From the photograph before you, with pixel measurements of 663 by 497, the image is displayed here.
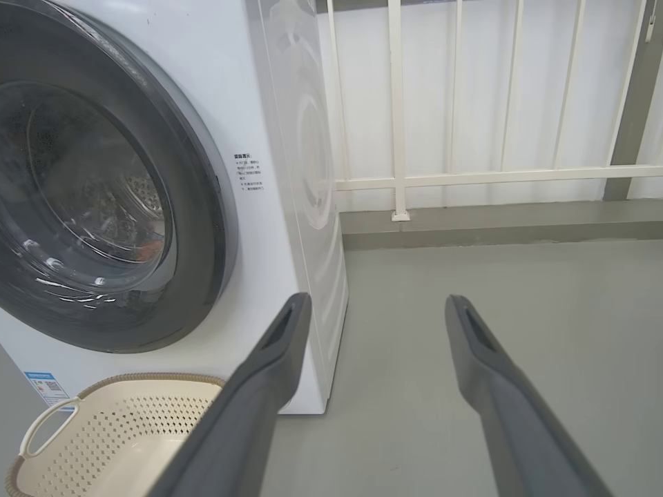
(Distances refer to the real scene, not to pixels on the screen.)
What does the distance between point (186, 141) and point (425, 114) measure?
93.9 cm

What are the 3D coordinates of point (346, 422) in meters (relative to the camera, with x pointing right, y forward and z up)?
(0.027, 0.602, -0.311)

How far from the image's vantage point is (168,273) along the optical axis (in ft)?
1.585

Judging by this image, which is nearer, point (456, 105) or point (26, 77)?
point (26, 77)

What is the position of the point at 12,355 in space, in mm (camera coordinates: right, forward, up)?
(-579, 648, -194)

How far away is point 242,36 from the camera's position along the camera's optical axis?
362mm

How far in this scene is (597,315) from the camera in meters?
0.746

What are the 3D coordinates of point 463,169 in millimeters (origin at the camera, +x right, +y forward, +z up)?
(473, 1175, 284)

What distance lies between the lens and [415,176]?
118.1 centimetres

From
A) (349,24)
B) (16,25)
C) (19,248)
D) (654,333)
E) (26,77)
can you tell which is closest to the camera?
(16,25)

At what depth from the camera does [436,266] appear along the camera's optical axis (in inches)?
41.74

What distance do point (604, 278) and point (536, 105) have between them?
58.9 centimetres

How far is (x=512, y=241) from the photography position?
3.694 ft

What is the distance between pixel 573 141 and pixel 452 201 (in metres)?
0.456

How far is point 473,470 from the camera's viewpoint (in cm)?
48.6

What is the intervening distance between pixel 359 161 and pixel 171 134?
0.879m

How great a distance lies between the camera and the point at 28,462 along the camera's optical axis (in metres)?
0.493

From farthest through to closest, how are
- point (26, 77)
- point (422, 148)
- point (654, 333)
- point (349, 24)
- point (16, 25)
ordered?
point (422, 148)
point (349, 24)
point (654, 333)
point (26, 77)
point (16, 25)

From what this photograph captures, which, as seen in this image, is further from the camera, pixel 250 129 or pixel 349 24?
pixel 349 24

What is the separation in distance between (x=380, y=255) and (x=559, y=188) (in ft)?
2.393

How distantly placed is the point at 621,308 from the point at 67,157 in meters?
1.190

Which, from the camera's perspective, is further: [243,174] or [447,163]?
[447,163]

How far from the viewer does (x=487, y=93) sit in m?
1.055
